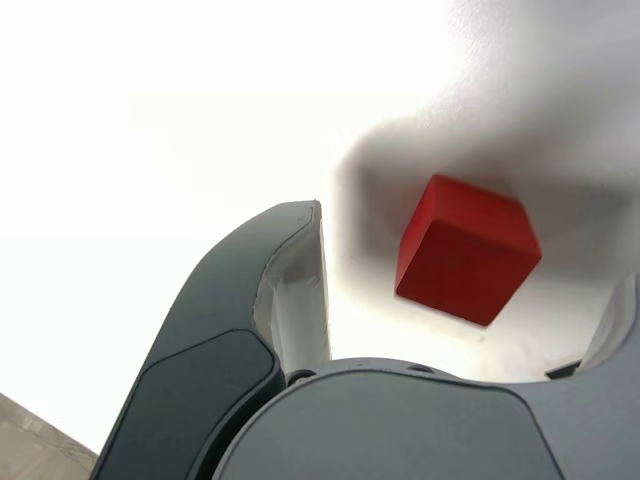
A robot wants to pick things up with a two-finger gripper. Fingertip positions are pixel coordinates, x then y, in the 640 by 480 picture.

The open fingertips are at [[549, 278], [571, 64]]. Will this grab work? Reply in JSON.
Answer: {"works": false, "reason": "slips"}

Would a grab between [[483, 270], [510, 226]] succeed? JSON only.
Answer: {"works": false, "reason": "too_narrow"}

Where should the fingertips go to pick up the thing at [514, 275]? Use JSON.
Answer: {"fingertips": [[386, 265], [515, 173]]}

